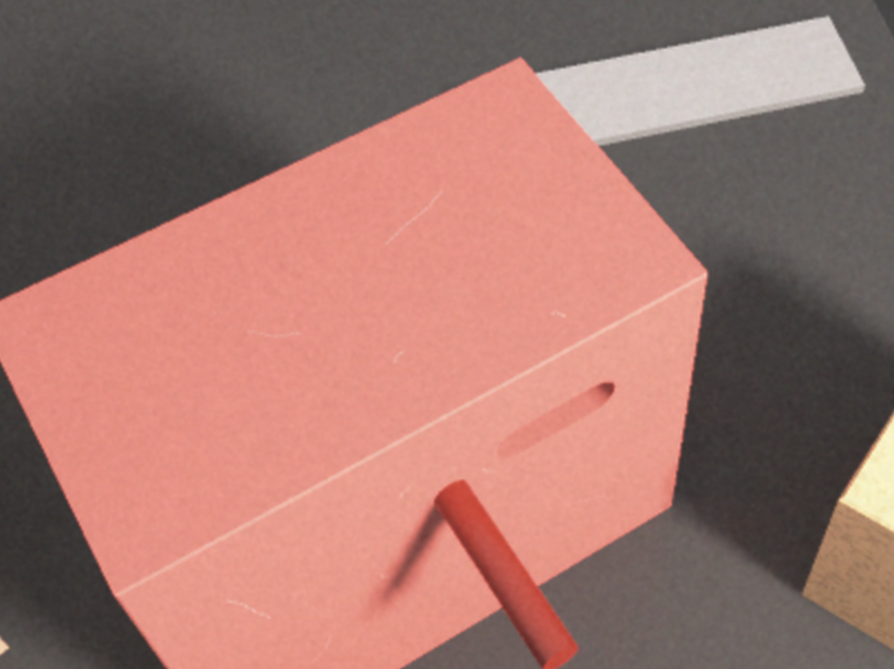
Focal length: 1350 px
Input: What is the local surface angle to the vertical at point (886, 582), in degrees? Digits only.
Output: 0
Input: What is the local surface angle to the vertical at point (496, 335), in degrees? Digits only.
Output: 90
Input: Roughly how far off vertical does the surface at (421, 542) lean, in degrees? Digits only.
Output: 0
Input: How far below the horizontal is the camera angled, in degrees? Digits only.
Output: 57
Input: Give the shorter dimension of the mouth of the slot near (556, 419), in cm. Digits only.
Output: 1.0
